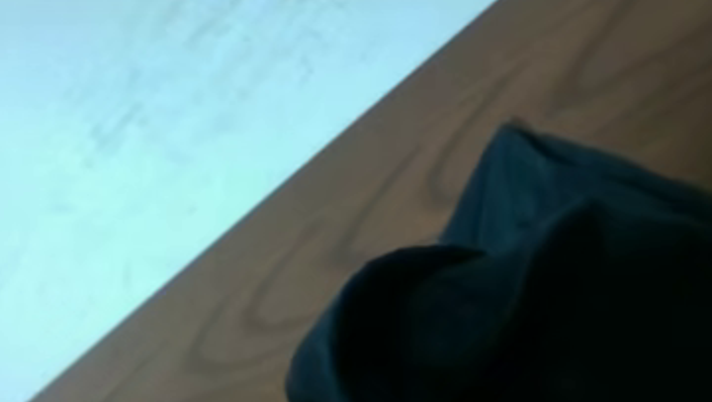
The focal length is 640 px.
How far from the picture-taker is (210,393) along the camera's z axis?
1.786ft

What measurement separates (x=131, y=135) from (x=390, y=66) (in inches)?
7.91

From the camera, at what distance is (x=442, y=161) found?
16.52 inches

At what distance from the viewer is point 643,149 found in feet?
1.013

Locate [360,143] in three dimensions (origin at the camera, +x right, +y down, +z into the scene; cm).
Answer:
(0.5, -4.5, 49.5)

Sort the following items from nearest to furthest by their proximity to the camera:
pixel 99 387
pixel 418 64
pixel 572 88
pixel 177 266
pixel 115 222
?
pixel 572 88
pixel 418 64
pixel 115 222
pixel 177 266
pixel 99 387

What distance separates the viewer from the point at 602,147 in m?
0.328

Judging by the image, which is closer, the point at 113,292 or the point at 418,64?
the point at 418,64

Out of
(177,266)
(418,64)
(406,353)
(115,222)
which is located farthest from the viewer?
(177,266)

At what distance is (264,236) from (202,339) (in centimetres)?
10.6

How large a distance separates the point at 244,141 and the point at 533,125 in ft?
0.780

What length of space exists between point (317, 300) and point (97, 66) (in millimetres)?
219

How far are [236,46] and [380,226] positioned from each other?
0.156 metres

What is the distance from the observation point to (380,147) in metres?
0.475

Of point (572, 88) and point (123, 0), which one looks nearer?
point (572, 88)

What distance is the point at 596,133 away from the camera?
33.3cm

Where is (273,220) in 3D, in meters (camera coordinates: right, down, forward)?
(-0.068, 0.016, 0.555)

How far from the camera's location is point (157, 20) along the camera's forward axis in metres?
0.411

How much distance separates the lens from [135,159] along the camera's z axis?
0.515 metres

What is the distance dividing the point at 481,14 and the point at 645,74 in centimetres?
14.3

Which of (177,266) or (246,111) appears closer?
(246,111)

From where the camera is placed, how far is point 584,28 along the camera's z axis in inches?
14.20

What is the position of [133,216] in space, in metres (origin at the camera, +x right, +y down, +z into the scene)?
(-0.190, 0.012, 0.575)
